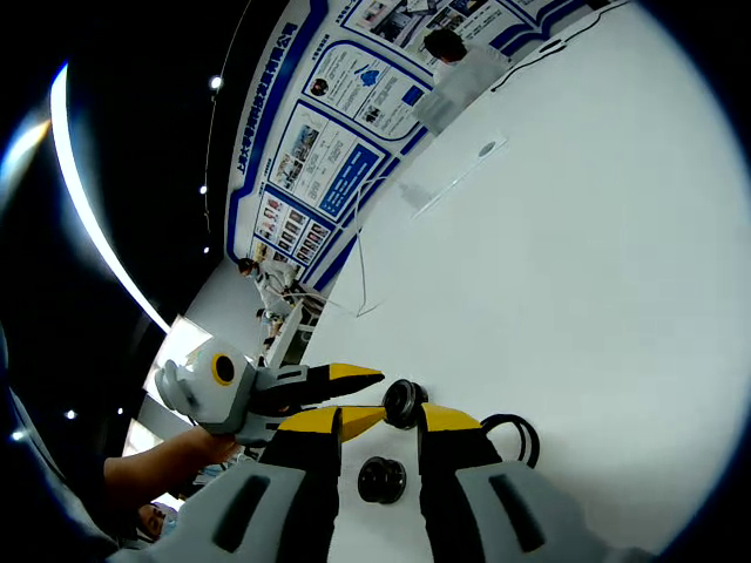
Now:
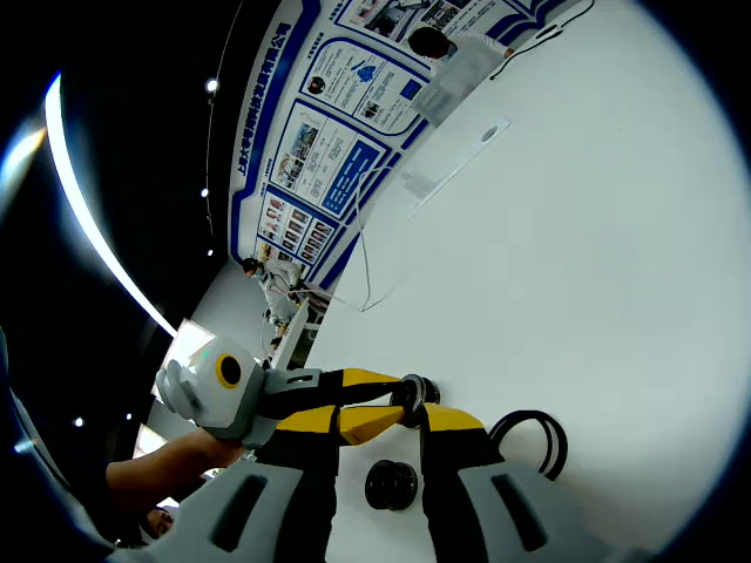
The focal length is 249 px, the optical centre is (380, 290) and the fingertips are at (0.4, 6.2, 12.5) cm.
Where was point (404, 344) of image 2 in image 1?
[396, 349]
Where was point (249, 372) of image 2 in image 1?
[241, 370]
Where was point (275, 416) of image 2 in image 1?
[268, 413]
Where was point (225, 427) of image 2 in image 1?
[220, 422]
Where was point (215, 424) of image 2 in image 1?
[210, 419]
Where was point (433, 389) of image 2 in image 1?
[422, 394]
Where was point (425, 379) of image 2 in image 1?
[415, 384]
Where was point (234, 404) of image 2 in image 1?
[228, 400]
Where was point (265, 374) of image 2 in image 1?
[257, 372]
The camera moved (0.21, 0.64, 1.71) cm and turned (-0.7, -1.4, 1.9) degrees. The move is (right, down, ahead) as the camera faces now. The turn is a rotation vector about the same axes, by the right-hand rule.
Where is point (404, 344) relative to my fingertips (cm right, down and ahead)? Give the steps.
Match in image 1: (396, 349)
Lens distortion: small
Without the rotation = (396, 349) rotated by (0.7, 1.4, -1.9) degrees = (404, 345)
Disparity in y = 345 - 344 = 1 px, too small to triangulate
Estimated depth: about 26.5 cm
Right of the camera = (x - centre x) * depth / focal length = (404 - 380) * 26.5 / 249 = 2.6 cm
Down from the camera = (y - centre y) * depth / focal length = (344 - 290) * 26.5 / 249 = 5.7 cm
Offset = (right, down, depth) - fingertips = (2.6, 5.7, 26.5) - (0.4, 6.2, 12.5) = (2.2, -0.5, 14.0) cm
If I closed now, would that point be between the fingertips? no
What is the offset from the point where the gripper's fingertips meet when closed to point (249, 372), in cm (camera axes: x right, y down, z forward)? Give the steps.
Match in image 1: (241, 370)
Lens distortion: too large to triangulate
Estimated depth: about 18.3 cm
Right of the camera: about -11.2 cm
Down from the camera: about 7.0 cm
Offset = (right, down, depth) - fingertips = (-11.2, 7.0, 18.3) - (0.4, 6.2, 12.5) = (-11.6, 0.8, 5.8) cm
If I closed now, would that point be between the fingertips? no
